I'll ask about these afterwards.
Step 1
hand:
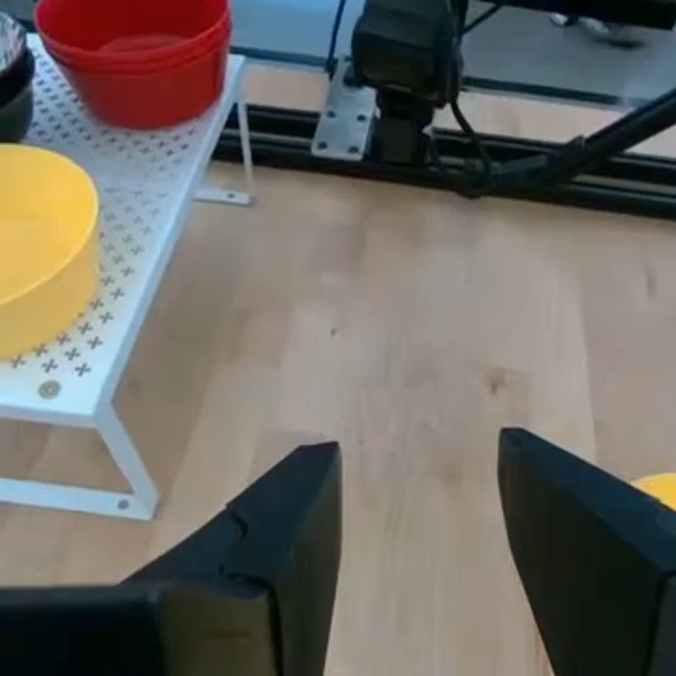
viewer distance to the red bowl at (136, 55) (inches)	14
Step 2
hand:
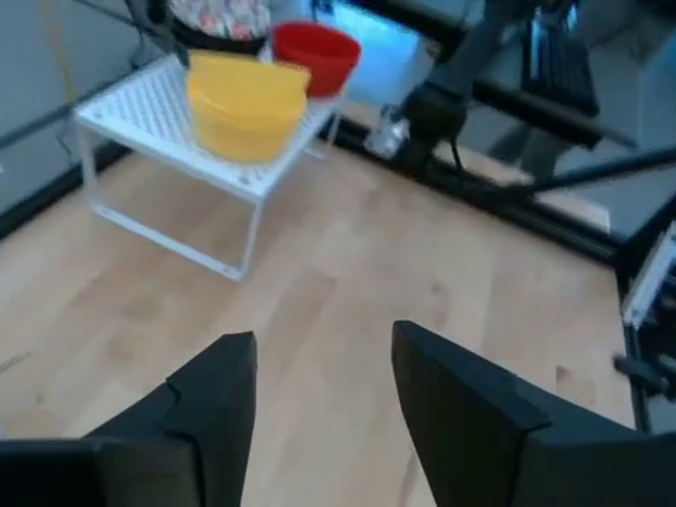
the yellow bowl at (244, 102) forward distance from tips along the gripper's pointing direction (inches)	13
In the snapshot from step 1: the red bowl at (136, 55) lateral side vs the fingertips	left
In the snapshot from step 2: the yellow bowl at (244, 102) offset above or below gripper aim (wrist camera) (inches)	2 up
